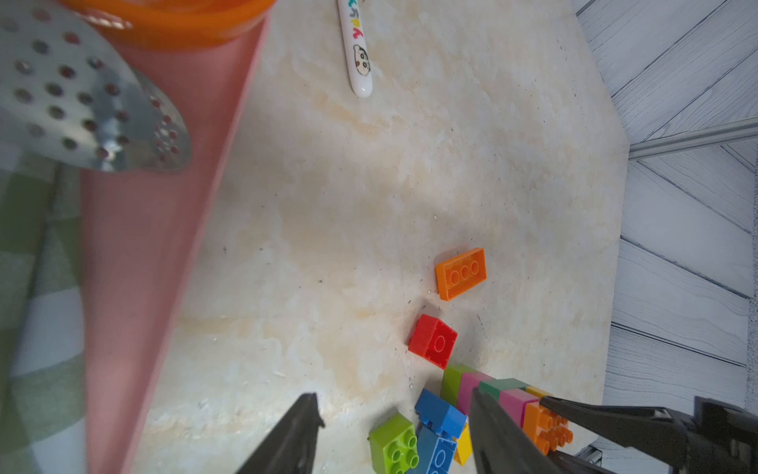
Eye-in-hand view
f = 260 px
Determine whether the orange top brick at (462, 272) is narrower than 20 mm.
no
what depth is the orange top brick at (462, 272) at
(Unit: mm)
258 mm
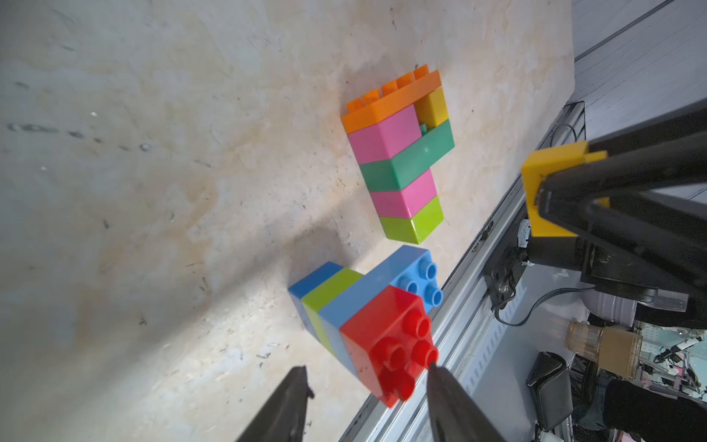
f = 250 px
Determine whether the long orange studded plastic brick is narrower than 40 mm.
yes
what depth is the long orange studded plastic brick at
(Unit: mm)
137 mm
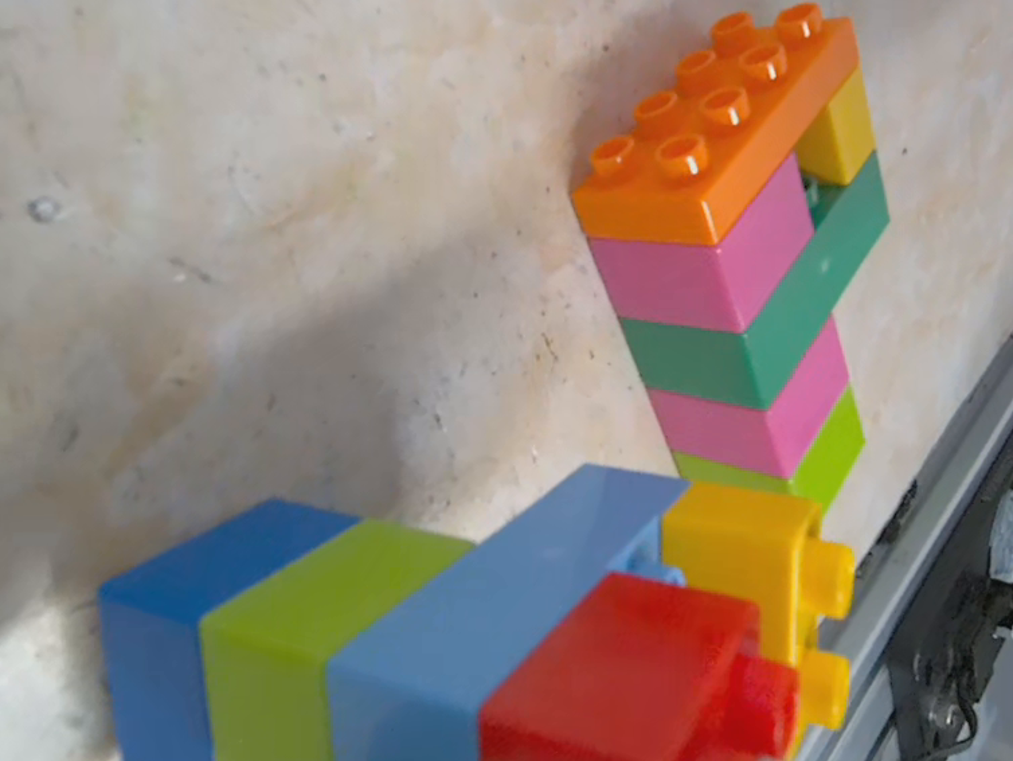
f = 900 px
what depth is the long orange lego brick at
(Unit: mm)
158 mm
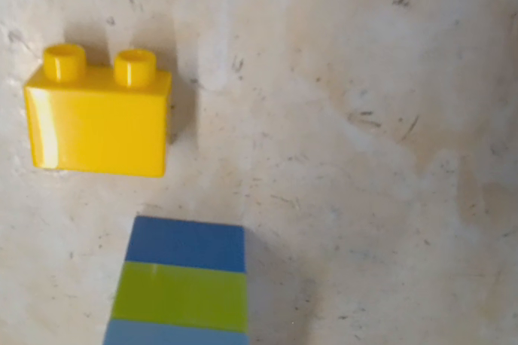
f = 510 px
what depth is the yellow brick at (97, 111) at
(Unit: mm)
114 mm
